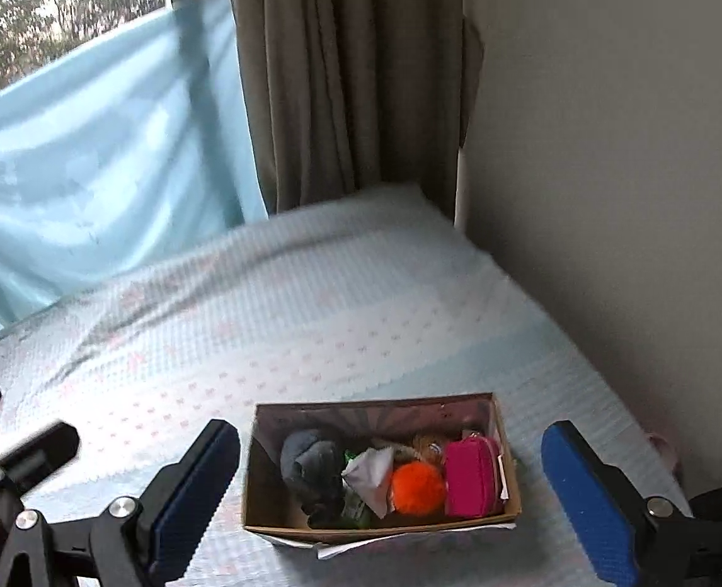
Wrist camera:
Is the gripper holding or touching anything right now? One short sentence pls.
No, the jaws are open and not holding anything.
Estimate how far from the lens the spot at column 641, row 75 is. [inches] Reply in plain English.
The distance from the camera to the spot at column 641, row 75 is 16.2 in.
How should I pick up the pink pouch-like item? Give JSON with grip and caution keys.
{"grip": "close gently on its sides from above", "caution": "it's packed close to other items, so lift slowly and avoid dragging them along"}
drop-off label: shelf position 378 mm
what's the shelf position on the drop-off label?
378 mm
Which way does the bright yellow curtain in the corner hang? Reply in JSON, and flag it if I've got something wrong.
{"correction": "the curtain in the corner is grey-brown, not yellow", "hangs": "straight down in folds"}
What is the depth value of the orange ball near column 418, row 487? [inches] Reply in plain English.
Along the camera's viewing axis, the orange ball near column 418, row 487 is 16.1 in out.
